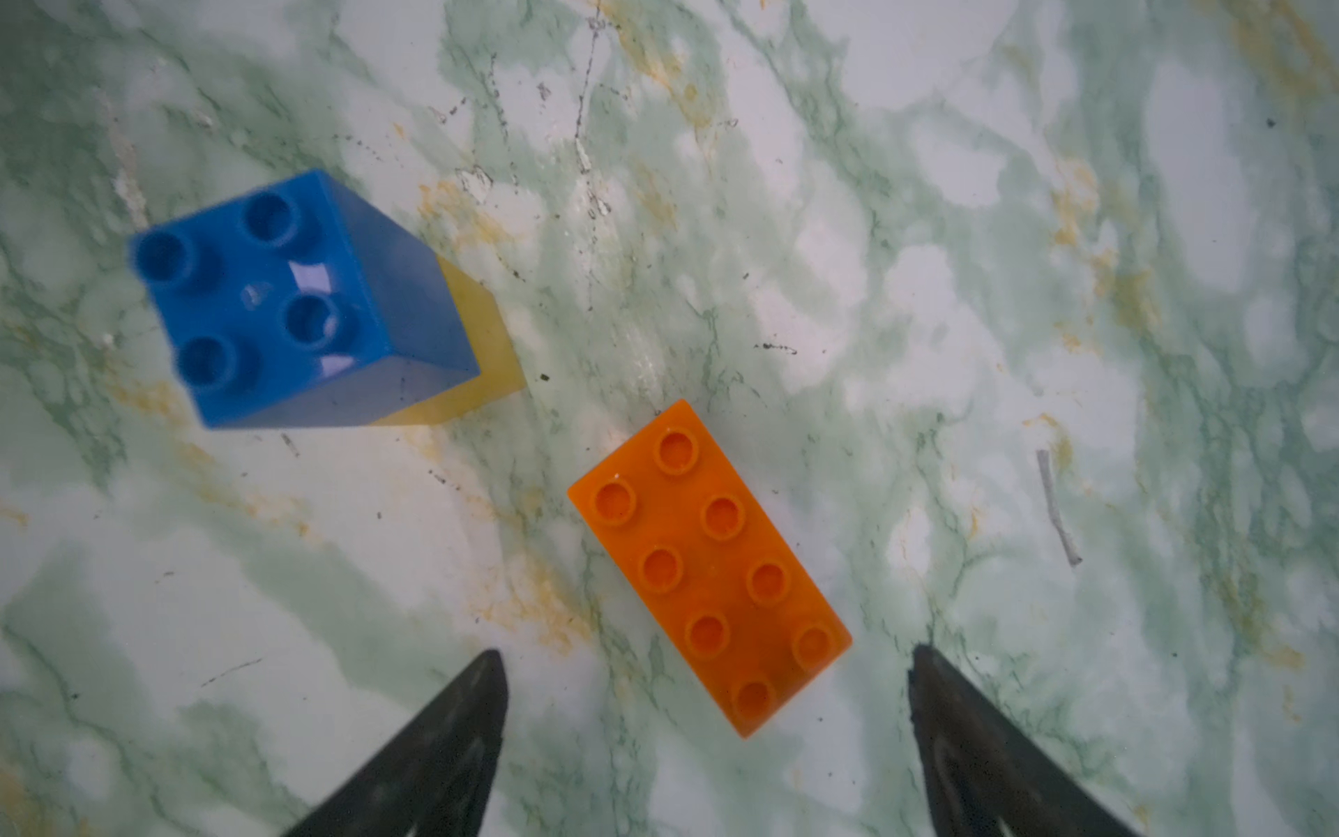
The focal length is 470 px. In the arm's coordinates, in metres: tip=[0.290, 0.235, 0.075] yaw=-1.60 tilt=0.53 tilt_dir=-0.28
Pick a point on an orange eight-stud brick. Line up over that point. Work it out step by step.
Orange eight-stud brick: at (707, 565)
Spot straight below the gripper: (714, 664)
Gap right in the picture ≈ -0.002 m
Gap up in the picture ≈ 0.019 m
Picture right, in the arm's axes = (cos(yaw), sin(yaw)) = (cos(-1.60), sin(-1.60)) = (-0.029, -1.000)
Picture up, in the arm's axes = (-sin(yaw), cos(yaw)) = (1.000, -0.029)
Move = gap right × picture right + gap up × picture up = -0.002 × (-0.029, -1.000) + 0.019 × (1.000, -0.029) = (0.019, 0.001) m
Goal = tip + move = (0.290, 0.235) + (0.019, 0.001) = (0.309, 0.236) m
Distance to move = √(0.019² + 0.001²) = 0.019 m
Lined up before the move (within 0.02 m)? 0.019 < 0.02, so yes
